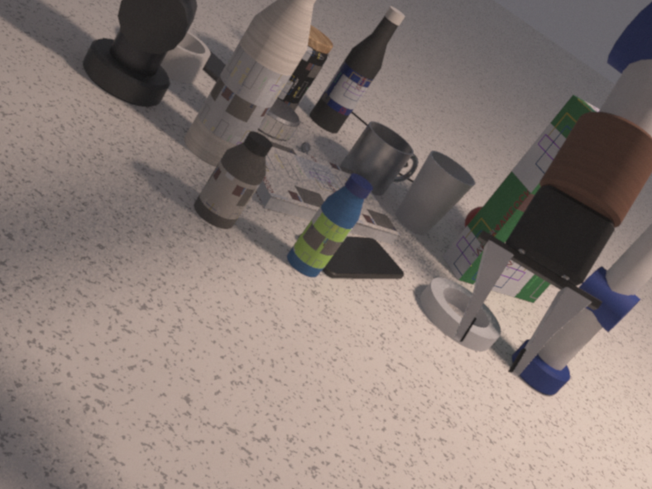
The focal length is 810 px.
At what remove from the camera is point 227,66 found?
100.9 centimetres

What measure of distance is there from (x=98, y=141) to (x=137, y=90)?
0.14 meters

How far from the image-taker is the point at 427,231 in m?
1.27

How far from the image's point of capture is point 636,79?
56.9 cm

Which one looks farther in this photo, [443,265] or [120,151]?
[443,265]

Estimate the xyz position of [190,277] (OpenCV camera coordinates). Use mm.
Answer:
(-137, 34, 818)

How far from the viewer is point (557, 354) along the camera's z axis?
1.05m

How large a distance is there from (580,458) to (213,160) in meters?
0.59

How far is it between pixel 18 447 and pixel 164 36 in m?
0.61

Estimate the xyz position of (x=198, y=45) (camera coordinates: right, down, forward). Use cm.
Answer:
(-19.7, -30.6, 124.7)

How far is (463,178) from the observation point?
4.171 ft

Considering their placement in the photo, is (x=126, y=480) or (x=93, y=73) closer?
(x=126, y=480)

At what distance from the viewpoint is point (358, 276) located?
1.02 metres

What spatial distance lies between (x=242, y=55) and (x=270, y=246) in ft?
0.78

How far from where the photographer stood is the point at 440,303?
3.447ft

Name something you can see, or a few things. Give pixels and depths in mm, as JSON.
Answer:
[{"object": "mug", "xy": [381, 157], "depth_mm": 1259}, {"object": "cup", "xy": [433, 193], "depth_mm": 1222}, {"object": "bottle", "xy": [329, 227], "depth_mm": 925}]

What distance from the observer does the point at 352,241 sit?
1.09m

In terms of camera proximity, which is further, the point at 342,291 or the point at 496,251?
the point at 342,291
